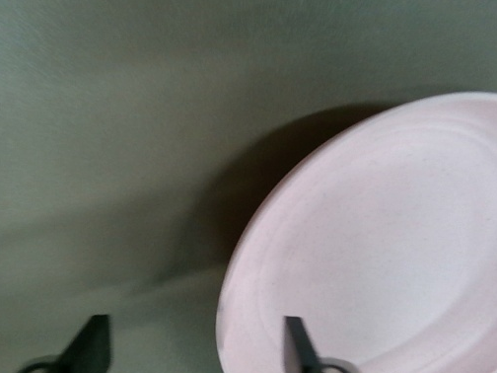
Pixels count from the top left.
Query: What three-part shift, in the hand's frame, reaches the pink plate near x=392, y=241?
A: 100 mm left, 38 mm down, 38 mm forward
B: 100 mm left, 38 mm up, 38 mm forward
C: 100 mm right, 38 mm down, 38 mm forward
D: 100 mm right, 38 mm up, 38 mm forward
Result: D
